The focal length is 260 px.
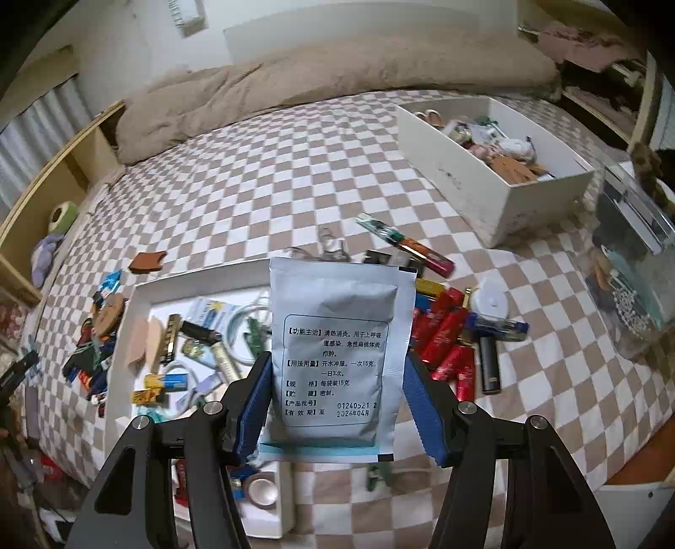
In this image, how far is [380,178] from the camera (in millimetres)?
379

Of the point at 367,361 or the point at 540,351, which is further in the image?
the point at 540,351

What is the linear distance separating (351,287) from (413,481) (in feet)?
0.693

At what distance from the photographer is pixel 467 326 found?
0.240 metres

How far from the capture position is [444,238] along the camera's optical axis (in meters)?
0.312

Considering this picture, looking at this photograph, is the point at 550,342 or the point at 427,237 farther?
the point at 427,237

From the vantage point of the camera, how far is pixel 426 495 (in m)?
0.177

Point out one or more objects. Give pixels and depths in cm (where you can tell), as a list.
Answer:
- red tubes (443, 338): 23.5 cm
- deeper white box (473, 178)
- shallow white rectangular tray (198, 281)

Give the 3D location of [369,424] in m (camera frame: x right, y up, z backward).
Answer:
(0.015, -0.061, -0.105)

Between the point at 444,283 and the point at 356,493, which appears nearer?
the point at 356,493

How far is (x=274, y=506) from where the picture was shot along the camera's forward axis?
6.90 inches

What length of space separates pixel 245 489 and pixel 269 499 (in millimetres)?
27

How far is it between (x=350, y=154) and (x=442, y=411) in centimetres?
44.9

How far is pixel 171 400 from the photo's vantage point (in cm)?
24.8

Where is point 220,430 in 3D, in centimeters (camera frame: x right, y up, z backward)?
(-3.6, -4.4, -6.6)

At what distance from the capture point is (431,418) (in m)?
0.073

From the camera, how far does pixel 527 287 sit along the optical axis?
0.257 m

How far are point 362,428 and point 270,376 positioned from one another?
0.155 ft
